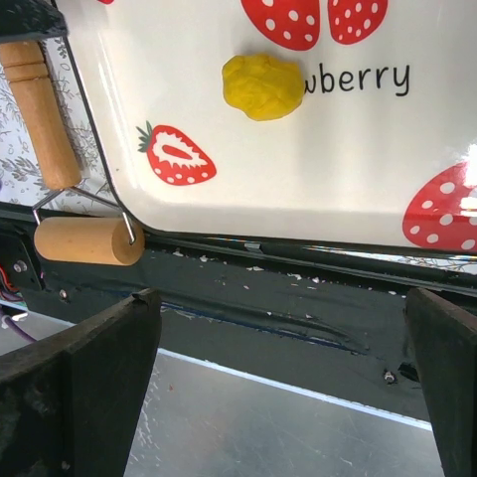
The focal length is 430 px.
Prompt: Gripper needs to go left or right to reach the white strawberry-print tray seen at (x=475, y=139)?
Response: Right, no doubt.

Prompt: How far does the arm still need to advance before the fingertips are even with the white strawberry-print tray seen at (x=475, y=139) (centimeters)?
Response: The white strawberry-print tray seen at (x=475, y=139) is 11.2cm ahead.

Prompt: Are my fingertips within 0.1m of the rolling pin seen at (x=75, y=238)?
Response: no

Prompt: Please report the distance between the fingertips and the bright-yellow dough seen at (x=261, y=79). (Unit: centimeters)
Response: Something like 14.3cm.

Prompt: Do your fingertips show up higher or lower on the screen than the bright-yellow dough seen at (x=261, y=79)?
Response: In the photo, the fingertips appear lower than the bright-yellow dough seen at (x=261, y=79).

